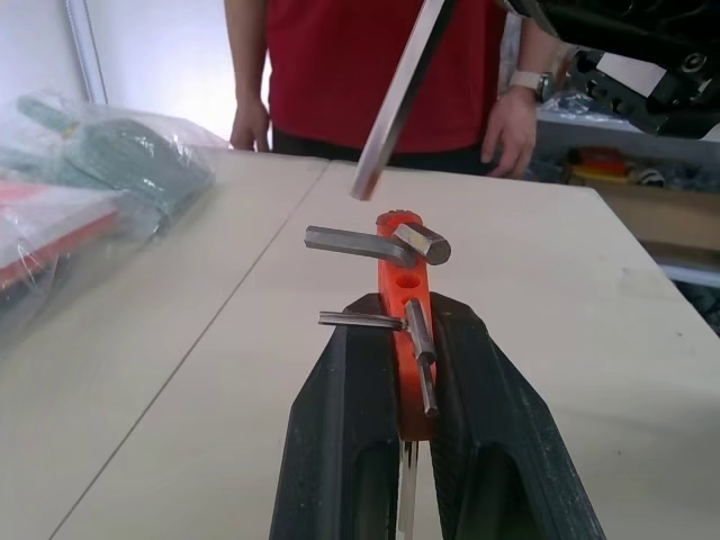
I need the actual distance from pixel (109, 185) to the hex key holder seen at (402, 294), not the on-screen one.
Answer:
400 mm
Which is closest to the camera between the hex key holder seen at (402, 294) and pixel (680, 110)?
Answer:
the hex key holder seen at (402, 294)
Pixel (48, 142) — depth?
Answer:
410 mm
How far is pixel (218, 171) from where the picture was taken?
Answer:
581 mm
Give the depth of pixel (29, 216) relative to the camera.
Answer:
294 mm
Pixel (299, 198) is it farther from camera than pixel (442, 407)? (yes/no)
Answer:
yes
